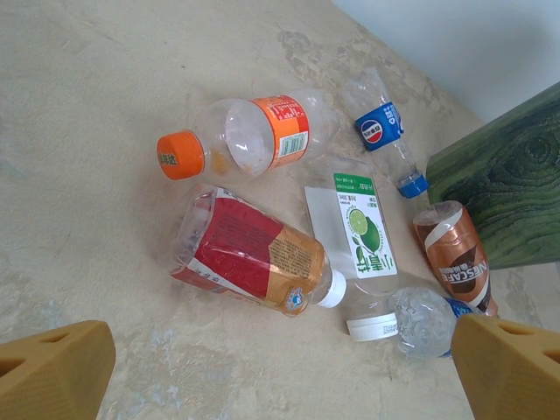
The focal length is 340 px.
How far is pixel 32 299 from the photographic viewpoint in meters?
0.182

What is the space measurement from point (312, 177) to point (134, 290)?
19.6cm

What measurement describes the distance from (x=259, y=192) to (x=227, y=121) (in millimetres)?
80

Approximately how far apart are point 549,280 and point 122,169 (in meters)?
0.721

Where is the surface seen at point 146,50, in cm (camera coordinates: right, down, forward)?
(-10.8, -13.1, 28.1)

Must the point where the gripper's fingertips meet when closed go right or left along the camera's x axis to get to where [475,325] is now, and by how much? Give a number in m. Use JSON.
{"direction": "right", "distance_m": 0.048}

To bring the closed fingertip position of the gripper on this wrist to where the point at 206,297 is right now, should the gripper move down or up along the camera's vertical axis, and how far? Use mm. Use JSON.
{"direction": "down", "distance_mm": 28}

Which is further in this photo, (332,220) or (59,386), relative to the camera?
(332,220)

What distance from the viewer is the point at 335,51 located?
0.457m

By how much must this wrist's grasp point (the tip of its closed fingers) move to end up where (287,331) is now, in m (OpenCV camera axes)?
(0.008, 0.062, 0.171)

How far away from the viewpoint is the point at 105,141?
23.5 cm

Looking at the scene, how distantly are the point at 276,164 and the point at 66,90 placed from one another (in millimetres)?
156

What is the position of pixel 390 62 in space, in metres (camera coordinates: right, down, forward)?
(0.183, -0.233, 0.543)

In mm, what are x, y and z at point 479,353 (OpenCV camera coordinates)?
(49, 35, 81)

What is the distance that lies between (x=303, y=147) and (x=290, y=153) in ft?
0.050

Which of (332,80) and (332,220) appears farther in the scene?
(332,80)

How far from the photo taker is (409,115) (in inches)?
20.41

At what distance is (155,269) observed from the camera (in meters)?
0.224

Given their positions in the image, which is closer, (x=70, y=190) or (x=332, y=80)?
(x=70, y=190)

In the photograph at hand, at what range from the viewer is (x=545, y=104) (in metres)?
0.364

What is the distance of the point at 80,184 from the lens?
21.6 cm

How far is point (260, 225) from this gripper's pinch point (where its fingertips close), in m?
0.120

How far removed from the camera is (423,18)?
535 millimetres

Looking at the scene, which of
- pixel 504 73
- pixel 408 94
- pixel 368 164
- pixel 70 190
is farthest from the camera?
pixel 504 73

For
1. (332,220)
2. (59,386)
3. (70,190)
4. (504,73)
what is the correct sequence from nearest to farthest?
(59,386), (70,190), (332,220), (504,73)

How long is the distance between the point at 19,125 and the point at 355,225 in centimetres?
24.9

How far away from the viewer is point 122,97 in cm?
25.4
